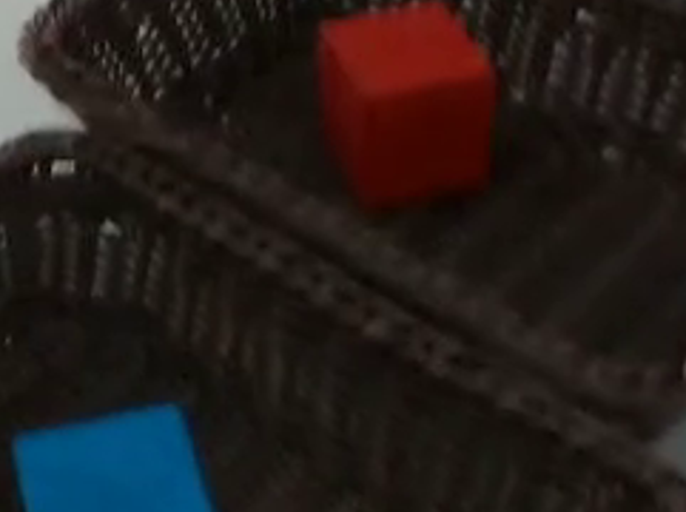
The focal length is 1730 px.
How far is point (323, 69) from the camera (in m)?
0.626
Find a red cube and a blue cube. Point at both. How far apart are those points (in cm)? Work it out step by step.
Red cube: at (402, 75), depth ≈ 59.6 cm
Blue cube: at (112, 487), depth ≈ 47.3 cm
Difference across the image ≈ 16.4 cm
Depth difference = 59.6 - 47.3 = 12.3 cm
Straight-line distance = √(difference across the image² + depth difference²) = √(16.4² + 12.3²) = 20.5 cm
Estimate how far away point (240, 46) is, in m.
0.691
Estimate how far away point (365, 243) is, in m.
0.536
